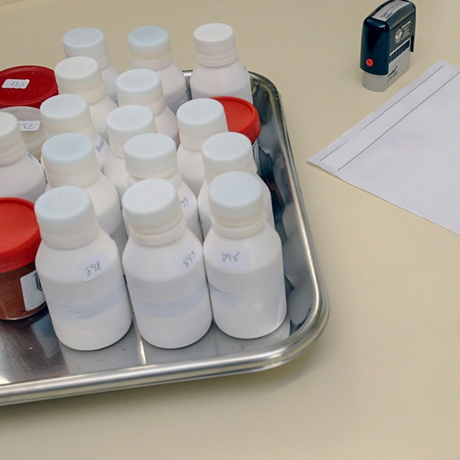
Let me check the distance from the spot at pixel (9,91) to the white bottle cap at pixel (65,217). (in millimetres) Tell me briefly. Straight line: 192mm.
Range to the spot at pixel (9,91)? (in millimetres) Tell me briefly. Roughly 662mm from the viewpoint.
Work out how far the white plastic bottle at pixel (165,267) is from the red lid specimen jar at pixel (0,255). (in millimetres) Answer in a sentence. The distance is about 101mm.
